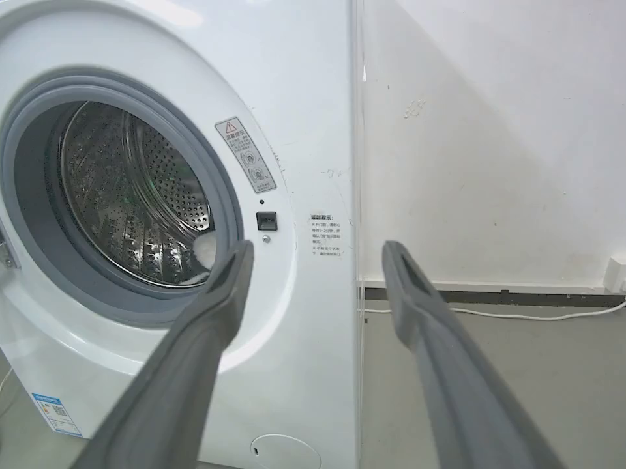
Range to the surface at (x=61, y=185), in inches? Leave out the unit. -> 18.8
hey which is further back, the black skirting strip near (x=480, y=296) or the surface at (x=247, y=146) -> black skirting strip near (x=480, y=296)
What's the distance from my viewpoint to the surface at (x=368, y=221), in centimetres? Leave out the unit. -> 88.5
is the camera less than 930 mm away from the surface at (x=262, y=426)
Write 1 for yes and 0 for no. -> 1
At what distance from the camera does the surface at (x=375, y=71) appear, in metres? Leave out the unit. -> 0.732
